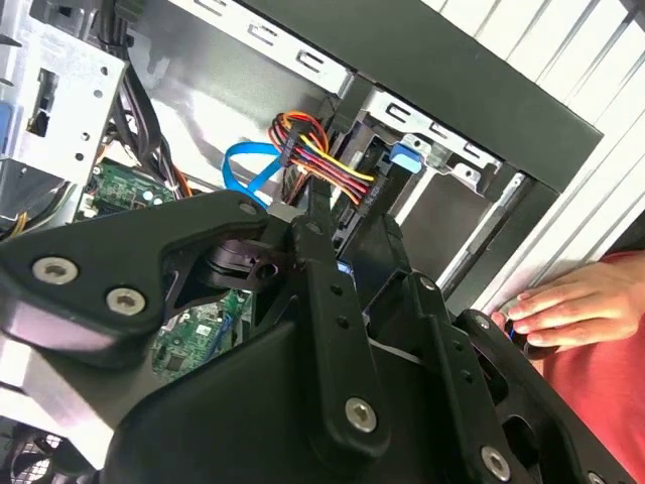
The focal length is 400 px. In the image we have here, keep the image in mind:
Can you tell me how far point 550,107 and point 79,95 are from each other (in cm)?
21.5

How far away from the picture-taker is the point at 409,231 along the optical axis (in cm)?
32.7

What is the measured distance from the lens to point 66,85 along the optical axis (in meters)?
0.165

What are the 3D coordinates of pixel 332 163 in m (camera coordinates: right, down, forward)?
(0.006, -0.039, 0.208)

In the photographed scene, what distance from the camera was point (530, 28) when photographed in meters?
0.347

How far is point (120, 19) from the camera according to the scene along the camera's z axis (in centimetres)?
17.6

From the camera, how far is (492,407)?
0.081 meters

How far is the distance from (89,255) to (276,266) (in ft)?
0.171

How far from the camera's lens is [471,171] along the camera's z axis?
0.218 m

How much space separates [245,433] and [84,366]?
0.029m

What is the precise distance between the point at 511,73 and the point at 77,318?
19.3cm

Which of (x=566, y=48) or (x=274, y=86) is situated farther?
(x=566, y=48)

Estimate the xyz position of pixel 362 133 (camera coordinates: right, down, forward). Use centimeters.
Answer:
(2.3, -6.0, 22.7)

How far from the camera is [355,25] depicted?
162 mm

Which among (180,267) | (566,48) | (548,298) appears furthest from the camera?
(548,298)

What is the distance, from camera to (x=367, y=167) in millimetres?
217

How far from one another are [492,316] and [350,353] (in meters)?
0.458

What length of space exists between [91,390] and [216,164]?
0.311m

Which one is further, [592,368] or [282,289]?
[592,368]

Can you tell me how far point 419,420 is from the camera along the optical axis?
3.10 inches

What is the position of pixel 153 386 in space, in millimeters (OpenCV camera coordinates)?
(-29, 25, 68)

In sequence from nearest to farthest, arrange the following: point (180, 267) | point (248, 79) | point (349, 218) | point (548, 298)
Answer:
point (180, 267) → point (349, 218) → point (248, 79) → point (548, 298)
